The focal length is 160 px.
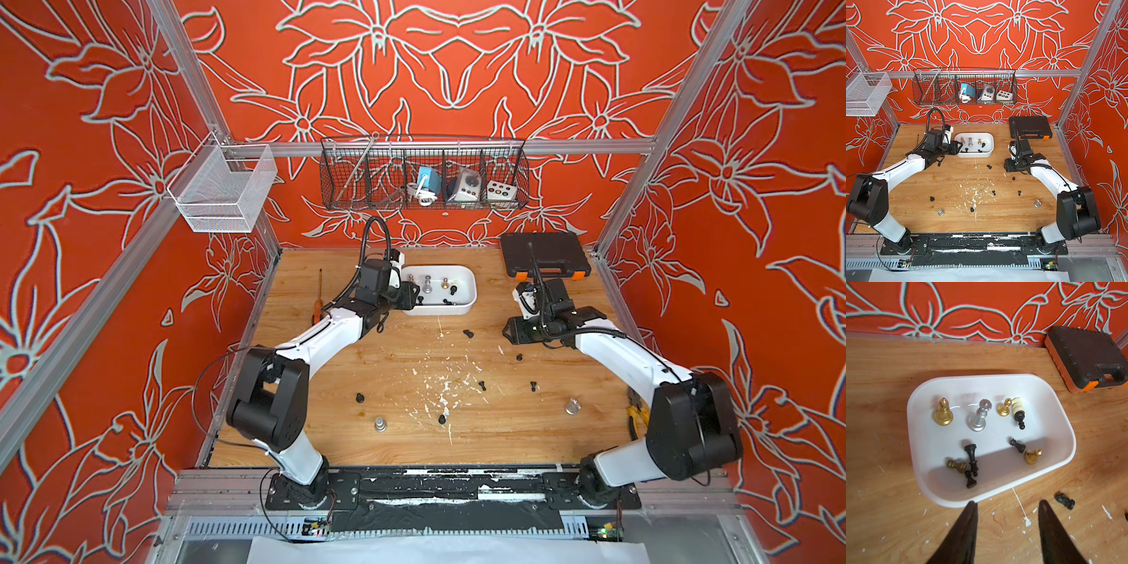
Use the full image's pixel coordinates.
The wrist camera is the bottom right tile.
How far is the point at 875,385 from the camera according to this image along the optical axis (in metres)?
0.28

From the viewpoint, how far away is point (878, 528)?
20.9 centimetres

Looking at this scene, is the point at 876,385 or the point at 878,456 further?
the point at 876,385

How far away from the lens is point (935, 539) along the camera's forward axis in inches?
8.48

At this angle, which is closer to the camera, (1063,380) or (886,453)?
(886,453)

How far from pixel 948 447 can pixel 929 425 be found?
45 millimetres

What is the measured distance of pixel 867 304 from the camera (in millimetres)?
296

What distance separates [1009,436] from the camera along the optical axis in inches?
11.68

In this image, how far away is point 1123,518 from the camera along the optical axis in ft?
0.94

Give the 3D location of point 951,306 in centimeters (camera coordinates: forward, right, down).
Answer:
(32.9, -7.0, -22.2)

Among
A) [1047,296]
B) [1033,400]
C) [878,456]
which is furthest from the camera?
[1047,296]

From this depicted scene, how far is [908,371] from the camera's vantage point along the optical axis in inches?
12.00

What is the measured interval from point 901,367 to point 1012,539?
0.33 meters

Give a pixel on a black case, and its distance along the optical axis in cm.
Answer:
(1086,352), 40.0 cm

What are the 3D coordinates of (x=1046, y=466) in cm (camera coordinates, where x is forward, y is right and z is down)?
(22.8, 9.0, 6.1)

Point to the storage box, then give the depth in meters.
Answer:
[998, 467], 0.268 meters

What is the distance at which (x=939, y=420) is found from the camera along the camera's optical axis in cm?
26.4

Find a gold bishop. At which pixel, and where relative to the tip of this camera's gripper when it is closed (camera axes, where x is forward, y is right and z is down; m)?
(943, 413), offset (0.159, -0.078, -0.061)

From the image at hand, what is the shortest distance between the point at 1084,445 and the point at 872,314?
48.9 cm

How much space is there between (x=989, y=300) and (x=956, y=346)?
11.4 cm
